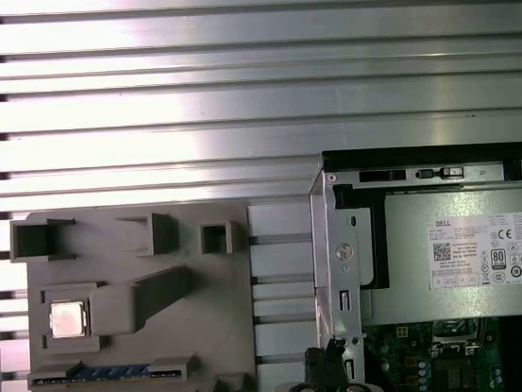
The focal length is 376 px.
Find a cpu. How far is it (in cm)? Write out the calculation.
Pixel: (66, 318)
Edge pixels: (66, 301), (68, 337)
Apparent span = sqrt((68 - 66)^2 + (337 - 301)^2) = 36 px
Physical span ≈ 3.4 cm
Depth = focal length * physical span / apparent span = 376 * 3.4 / 36 = 35.5 cm
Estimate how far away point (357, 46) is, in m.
0.387
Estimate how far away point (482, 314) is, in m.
0.222
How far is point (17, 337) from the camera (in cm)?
37.2
